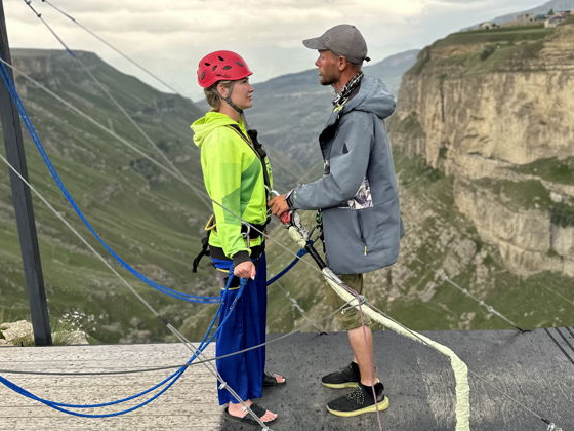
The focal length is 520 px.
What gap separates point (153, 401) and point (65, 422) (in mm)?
719

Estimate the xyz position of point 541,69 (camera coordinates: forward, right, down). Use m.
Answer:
(69.87, 34.75, -19.93)

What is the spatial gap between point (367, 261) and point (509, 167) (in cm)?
7845

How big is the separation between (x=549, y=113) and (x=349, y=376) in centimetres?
7600

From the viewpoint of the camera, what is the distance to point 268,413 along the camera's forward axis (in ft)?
14.2

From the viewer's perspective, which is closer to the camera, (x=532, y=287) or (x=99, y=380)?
(x=99, y=380)

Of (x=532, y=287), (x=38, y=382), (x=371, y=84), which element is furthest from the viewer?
(x=532, y=287)

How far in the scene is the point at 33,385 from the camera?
16.3 feet

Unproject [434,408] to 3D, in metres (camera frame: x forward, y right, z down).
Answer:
(4.46, 1.28, 1.68)

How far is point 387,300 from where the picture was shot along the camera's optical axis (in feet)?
248

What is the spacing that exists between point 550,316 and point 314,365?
6682cm

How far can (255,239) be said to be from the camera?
4109mm

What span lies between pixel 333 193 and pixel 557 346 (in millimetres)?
3382

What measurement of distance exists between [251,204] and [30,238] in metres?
2.73

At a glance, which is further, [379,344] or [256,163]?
[379,344]

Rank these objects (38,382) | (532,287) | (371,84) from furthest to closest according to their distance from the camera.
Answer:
(532,287) > (38,382) > (371,84)

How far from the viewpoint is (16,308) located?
215 feet

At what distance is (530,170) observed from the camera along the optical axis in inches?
2862

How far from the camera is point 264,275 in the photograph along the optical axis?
4.43 m

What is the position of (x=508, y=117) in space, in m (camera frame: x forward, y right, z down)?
(74.69, 32.31, -14.25)

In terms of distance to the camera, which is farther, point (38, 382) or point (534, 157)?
point (534, 157)

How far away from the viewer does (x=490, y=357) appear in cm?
525

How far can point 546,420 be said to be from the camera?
4108 millimetres
